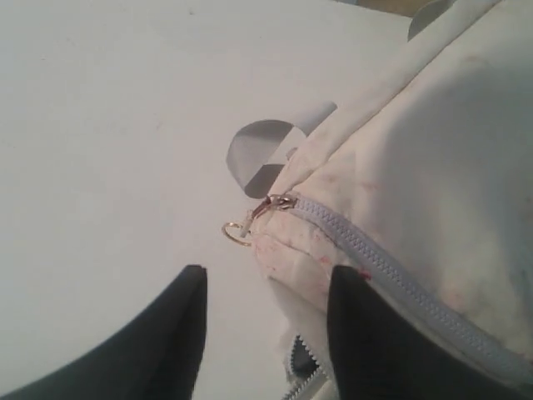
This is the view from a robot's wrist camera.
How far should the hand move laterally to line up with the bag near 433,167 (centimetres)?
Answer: right by 11.2
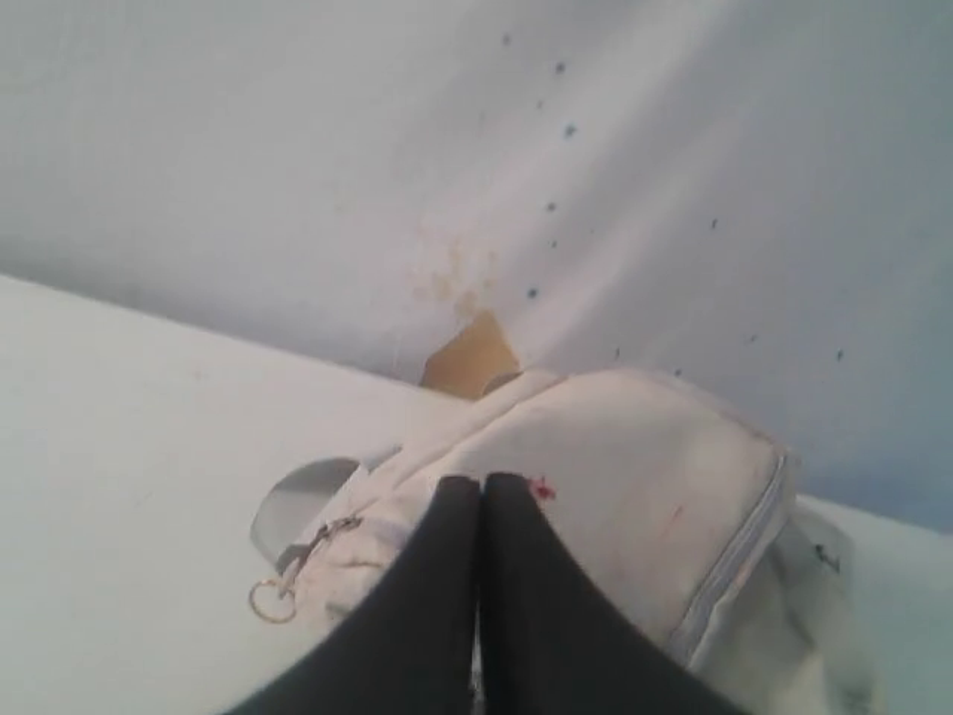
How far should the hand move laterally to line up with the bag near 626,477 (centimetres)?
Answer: right by 10.6
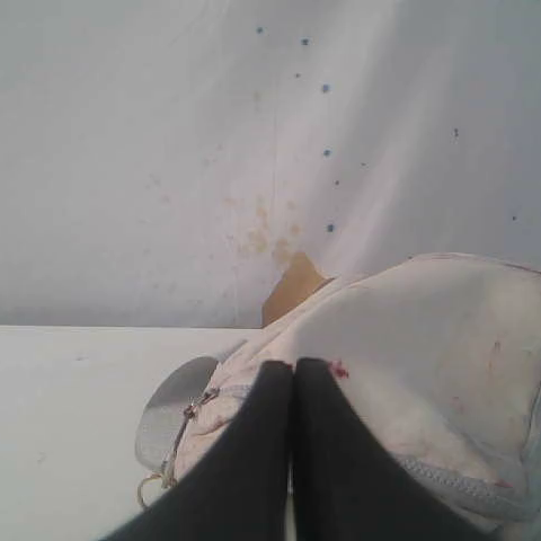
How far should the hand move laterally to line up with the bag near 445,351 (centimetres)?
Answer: right by 11.1
